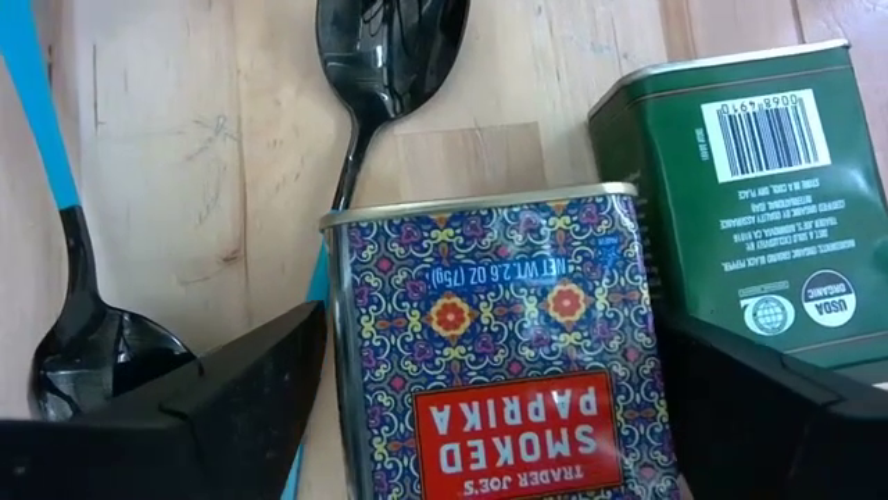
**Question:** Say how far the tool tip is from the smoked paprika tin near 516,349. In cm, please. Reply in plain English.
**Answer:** Straight-line range from the fingertips to the smoked paprika tin near 516,349: 2.5 centimeters.

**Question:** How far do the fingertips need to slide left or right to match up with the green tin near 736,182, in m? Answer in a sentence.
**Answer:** Relative to the jaws, the side-to-side position of the green tin near 736,182 is 0.051 meters to the right.

